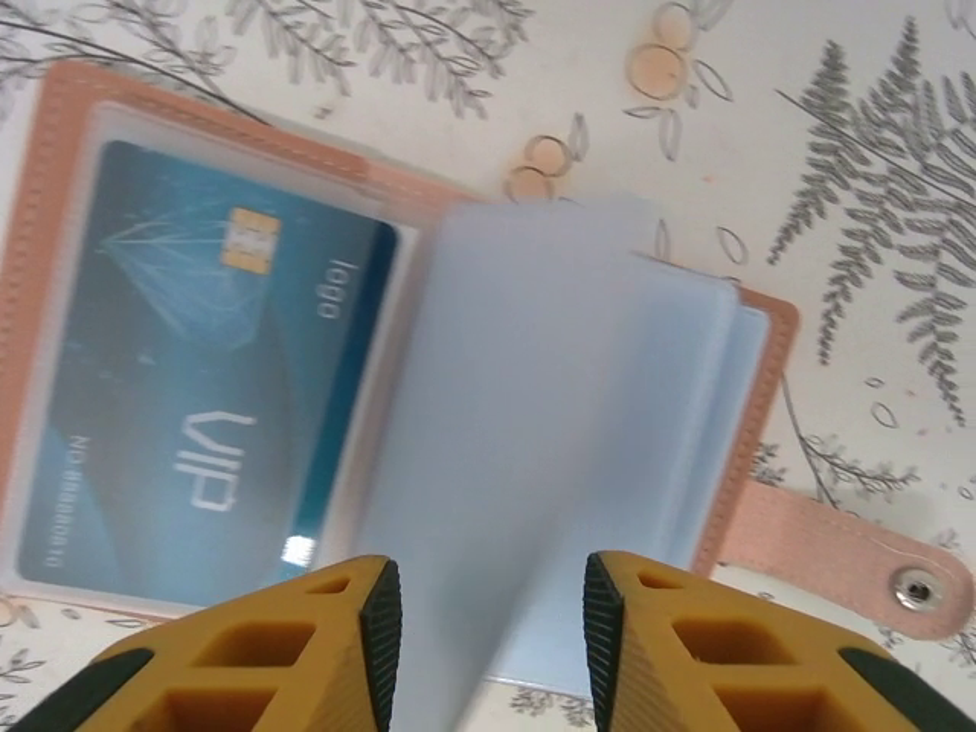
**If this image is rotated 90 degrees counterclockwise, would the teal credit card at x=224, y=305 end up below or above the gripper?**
below

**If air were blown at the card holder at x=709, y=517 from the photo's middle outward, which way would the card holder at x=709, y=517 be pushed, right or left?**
right

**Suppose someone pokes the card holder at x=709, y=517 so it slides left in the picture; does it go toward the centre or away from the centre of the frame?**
toward the centre

